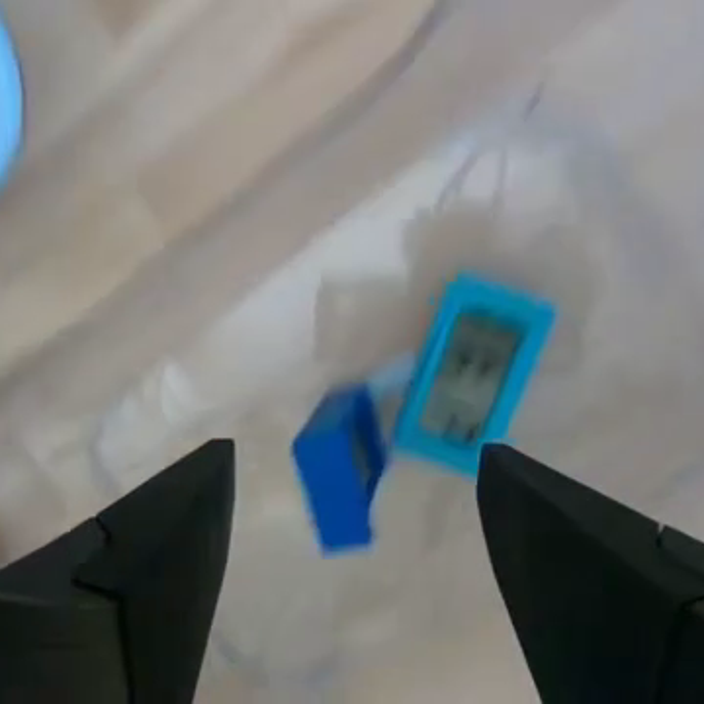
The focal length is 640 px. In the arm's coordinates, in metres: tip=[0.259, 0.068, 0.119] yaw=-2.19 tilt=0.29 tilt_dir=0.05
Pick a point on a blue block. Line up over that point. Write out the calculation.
Blue block: pixel (339, 448)
Going straight down, the gripper lands at: (386, 366)
Offset right in the picture ~ -0.010 m
Offset up in the picture ~ -0.015 m
Picture right, in the arm's axes = (cos(yaw), sin(yaw)) = (cos(-2.19), sin(-2.19)) = (-0.580, -0.814)
Picture up, in the arm's axes = (-sin(yaw), cos(yaw)) = (0.814, -0.580)
Move = offset right * picture right + offset up * picture up = -0.010 * (-0.580, -0.814) + (-0.015) * (0.814, -0.580) = (-0.006, 0.017) m
New position = tip + move = (0.259, 0.068) + (-0.006, 0.017) = (0.253, 0.085) m
Distance to move = sqrt((-0.006)**2 + 0.017**2) = 0.018 m
Lined up before moving (within 0.02 m)? 0.018 < 0.02, so yes
